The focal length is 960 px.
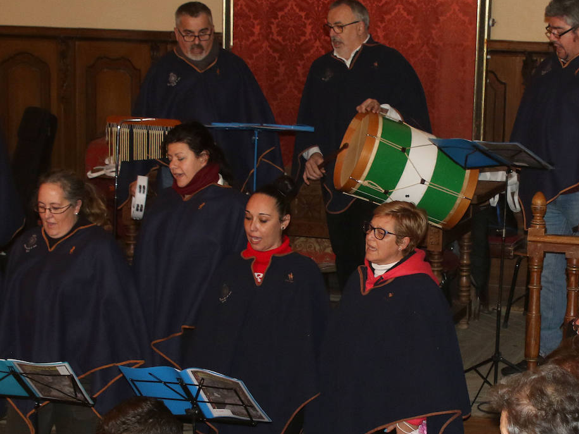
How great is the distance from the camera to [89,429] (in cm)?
414

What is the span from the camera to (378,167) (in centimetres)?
444

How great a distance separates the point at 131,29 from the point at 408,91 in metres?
3.51

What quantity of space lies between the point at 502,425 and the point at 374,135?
2.17m

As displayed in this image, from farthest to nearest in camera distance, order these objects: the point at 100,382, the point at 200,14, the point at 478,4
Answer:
the point at 478,4 → the point at 200,14 → the point at 100,382

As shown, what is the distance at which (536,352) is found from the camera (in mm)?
4369

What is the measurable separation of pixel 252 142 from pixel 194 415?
83.1 inches

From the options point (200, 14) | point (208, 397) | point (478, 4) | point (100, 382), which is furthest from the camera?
point (478, 4)

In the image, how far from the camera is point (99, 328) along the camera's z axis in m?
4.11

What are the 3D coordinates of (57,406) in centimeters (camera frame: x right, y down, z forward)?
(-100, 82, 414)

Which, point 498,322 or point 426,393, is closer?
point 426,393

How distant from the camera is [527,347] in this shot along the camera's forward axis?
14.4 feet

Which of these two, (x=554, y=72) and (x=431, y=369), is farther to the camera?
(x=554, y=72)

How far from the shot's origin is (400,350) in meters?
3.61

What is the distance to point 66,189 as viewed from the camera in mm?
4095

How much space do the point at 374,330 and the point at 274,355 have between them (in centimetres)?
43

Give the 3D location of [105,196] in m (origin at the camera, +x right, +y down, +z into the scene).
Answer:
(-1.29, -0.14, 6.72)

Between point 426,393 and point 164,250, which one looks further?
point 164,250

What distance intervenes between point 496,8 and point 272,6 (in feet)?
5.64

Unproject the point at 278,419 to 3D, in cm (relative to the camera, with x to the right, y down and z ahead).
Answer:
(-5, 80, 378)

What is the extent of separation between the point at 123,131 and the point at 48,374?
1.52 m

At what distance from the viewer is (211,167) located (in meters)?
4.32

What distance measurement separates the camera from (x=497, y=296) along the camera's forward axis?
6.65 m
